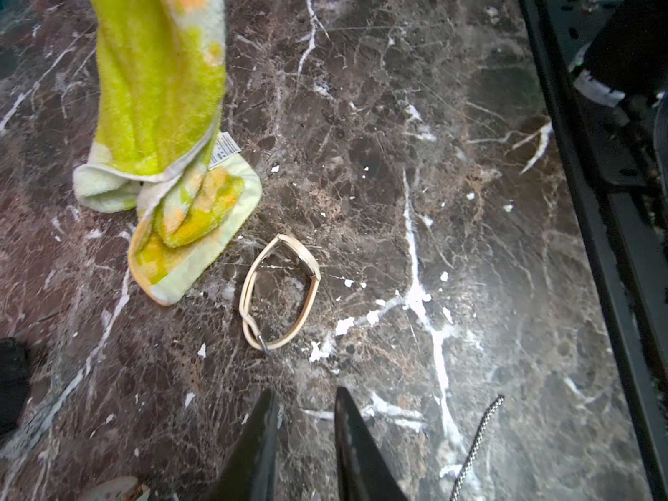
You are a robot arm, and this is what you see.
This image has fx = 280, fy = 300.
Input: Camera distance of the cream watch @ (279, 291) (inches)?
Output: roughly 8.1 inches
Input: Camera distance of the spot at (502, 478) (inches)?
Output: roughly 6.5 inches
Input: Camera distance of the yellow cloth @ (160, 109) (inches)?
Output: roughly 6.7 inches
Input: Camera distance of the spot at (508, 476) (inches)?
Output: roughly 6.5 inches
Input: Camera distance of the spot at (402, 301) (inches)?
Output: roughly 7.9 inches
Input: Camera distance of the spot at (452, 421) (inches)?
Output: roughly 6.9 inches
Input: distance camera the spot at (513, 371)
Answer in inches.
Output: roughly 7.3 inches
